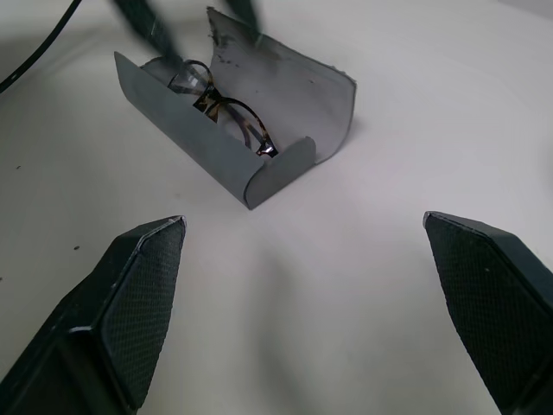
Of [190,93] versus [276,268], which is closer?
[276,268]

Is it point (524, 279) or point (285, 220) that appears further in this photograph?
point (285, 220)

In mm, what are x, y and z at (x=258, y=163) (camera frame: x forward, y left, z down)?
(191, 8, -23)

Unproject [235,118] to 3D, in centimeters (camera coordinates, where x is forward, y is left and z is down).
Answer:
(25.8, 2.9, -6.5)

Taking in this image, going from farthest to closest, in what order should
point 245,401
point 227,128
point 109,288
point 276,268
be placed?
point 227,128
point 276,268
point 245,401
point 109,288

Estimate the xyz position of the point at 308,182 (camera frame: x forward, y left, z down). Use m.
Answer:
(0.219, -0.022, -0.014)

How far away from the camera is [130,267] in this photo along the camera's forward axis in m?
0.066

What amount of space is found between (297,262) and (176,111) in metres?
0.129

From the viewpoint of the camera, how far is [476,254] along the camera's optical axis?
75mm

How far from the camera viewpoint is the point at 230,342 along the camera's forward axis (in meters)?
0.149

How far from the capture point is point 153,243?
0.255 ft

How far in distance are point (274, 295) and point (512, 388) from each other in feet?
0.363

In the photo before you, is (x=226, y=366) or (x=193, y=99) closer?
(x=226, y=366)

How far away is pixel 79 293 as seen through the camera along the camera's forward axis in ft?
0.198

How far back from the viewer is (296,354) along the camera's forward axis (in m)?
0.146

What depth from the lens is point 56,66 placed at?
31.3 centimetres

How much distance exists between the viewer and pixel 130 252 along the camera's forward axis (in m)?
0.070

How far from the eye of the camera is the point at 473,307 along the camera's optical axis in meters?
0.076

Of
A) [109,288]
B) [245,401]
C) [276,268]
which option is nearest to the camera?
[109,288]

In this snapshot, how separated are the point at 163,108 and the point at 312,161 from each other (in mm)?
108

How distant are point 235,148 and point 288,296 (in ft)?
0.292

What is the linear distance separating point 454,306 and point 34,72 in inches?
14.72
